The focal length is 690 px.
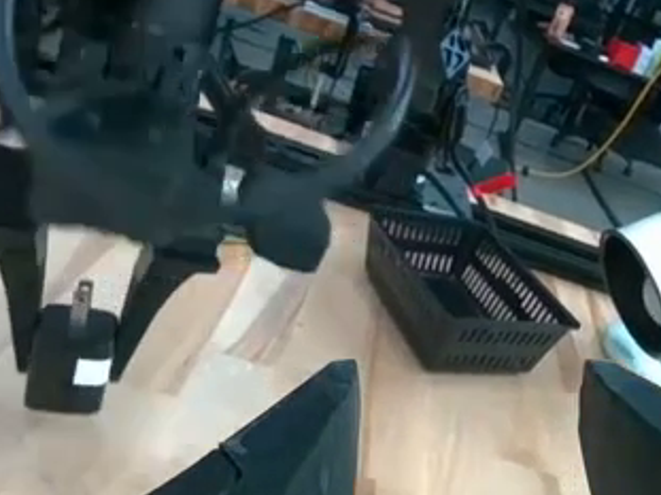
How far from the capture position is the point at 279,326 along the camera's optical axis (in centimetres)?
45.0

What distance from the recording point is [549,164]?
4118mm

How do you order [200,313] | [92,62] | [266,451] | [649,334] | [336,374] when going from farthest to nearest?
[649,334], [200,313], [92,62], [336,374], [266,451]

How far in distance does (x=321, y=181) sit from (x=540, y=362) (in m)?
0.276

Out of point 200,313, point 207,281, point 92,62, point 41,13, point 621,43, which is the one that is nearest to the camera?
point 92,62

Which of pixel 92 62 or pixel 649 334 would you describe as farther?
pixel 649 334

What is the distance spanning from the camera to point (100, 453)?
321mm

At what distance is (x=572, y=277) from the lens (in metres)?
0.653

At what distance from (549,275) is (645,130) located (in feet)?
12.819

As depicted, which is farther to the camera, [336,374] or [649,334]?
[649,334]

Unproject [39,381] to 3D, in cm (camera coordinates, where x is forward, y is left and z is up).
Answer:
(30.4, 12.0, -5.6)

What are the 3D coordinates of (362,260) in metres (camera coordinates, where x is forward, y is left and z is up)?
(0.566, -0.027, -0.011)

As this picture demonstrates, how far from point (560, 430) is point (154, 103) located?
32.7cm

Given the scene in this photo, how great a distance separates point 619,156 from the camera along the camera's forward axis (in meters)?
4.161

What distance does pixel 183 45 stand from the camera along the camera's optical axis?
26.5 cm

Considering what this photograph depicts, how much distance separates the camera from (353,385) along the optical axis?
0.096 metres

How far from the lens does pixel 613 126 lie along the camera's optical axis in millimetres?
4112

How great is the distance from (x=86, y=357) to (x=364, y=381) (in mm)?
173

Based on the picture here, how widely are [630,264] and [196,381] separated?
0.344m

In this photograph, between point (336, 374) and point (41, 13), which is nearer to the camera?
point (336, 374)

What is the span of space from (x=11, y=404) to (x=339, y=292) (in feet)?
0.775

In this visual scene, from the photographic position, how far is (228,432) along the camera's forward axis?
0.353m

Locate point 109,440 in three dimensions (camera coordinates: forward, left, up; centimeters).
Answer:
(32.9, 10.0, -8.9)
